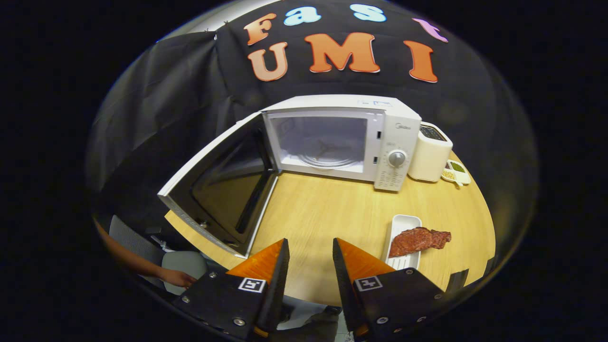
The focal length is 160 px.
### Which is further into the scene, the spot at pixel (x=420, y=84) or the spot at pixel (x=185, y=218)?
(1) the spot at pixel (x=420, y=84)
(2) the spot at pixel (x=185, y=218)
1

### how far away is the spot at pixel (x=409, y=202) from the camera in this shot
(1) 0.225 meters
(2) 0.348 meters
2

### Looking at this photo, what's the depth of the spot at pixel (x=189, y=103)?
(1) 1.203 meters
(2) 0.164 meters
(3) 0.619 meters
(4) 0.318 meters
3

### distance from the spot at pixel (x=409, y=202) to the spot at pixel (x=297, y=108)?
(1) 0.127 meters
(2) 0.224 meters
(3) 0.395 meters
3

